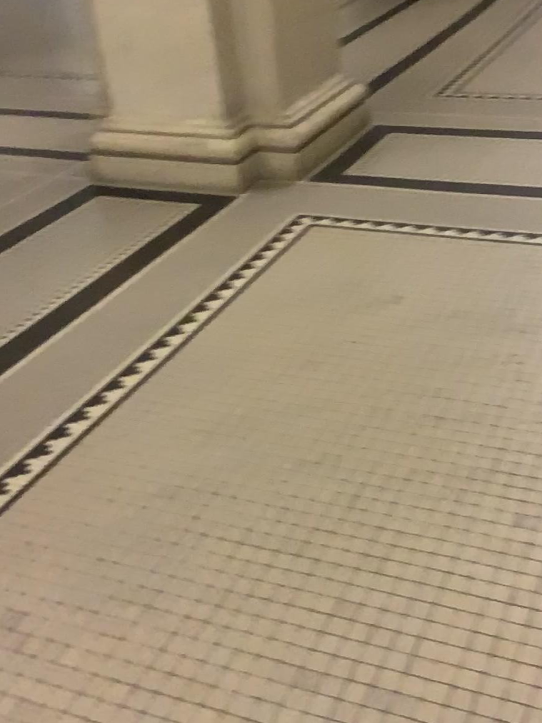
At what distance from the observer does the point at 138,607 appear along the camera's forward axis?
1.95 meters

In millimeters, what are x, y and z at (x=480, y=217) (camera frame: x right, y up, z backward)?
(744, 509, -3507)

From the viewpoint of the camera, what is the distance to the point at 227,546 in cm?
208

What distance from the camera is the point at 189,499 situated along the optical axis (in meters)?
2.24

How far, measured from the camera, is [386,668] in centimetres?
175

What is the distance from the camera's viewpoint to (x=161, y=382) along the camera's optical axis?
272 cm

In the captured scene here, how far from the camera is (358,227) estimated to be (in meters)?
3.54

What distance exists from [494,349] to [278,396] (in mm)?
607

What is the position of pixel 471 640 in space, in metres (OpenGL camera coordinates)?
(0.36, -0.50, -1.78)

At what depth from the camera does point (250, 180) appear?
4039mm

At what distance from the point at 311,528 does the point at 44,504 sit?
2.01 feet

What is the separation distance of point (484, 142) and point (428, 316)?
156cm

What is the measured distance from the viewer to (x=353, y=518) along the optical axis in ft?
6.96

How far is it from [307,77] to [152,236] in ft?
3.36

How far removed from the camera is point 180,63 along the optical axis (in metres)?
4.01

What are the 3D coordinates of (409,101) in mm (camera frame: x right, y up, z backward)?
(664, 1244, -4723)
